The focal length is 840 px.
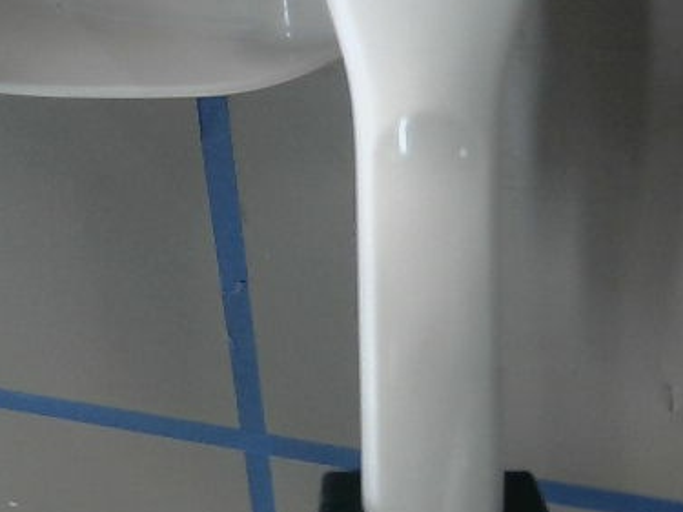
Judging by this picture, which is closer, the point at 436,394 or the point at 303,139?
the point at 436,394

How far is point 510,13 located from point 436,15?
12mm

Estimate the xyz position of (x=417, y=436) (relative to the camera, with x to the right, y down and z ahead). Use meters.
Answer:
(0.012, 0.027, 0.130)

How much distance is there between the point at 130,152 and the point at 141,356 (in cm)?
7.9

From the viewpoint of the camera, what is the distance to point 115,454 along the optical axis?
33.1 centimetres

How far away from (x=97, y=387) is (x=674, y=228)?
210 millimetres

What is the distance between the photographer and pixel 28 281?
0.302 metres

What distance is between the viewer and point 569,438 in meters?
0.263

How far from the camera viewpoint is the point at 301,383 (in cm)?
28.6

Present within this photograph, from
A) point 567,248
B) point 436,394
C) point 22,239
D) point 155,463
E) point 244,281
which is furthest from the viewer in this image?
point 155,463

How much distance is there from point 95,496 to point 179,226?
138 millimetres

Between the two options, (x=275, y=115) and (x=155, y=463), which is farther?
(x=155, y=463)

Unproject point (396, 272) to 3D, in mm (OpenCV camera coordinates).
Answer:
(8, 2, 127)

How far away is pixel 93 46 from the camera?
0.756 ft

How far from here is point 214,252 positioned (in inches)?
10.66

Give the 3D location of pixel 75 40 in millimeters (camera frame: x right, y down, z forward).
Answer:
(-73, -59, 232)

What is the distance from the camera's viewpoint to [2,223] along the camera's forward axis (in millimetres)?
293

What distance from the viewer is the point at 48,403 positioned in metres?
0.329

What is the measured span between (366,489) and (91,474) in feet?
0.771

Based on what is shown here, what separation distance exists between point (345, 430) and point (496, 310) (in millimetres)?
169

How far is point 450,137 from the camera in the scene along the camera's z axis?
0.404 ft

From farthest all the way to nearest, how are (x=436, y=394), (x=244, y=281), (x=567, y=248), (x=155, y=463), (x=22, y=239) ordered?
1. (x=155, y=463)
2. (x=22, y=239)
3. (x=244, y=281)
4. (x=567, y=248)
5. (x=436, y=394)

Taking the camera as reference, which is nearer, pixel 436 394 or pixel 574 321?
pixel 436 394
